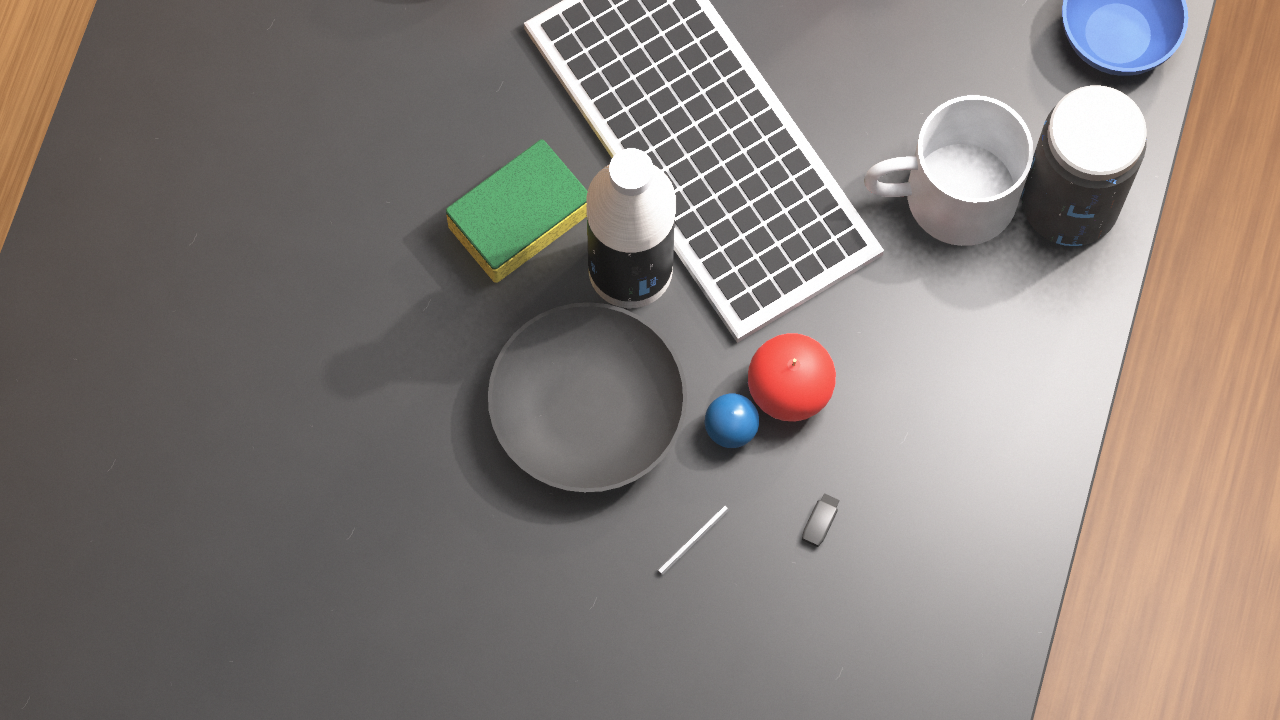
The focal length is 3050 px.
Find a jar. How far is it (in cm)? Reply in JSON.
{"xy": [1084, 165], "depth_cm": 215.1}
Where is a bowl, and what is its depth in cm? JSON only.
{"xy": [1125, 32], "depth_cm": 233.5}
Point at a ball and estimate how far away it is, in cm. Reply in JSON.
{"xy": [731, 420], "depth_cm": 219.9}
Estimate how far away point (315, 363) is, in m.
2.252
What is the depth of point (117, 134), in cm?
230.9
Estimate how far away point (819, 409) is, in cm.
220.9
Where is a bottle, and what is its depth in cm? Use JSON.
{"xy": [630, 230], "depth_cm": 212.6}
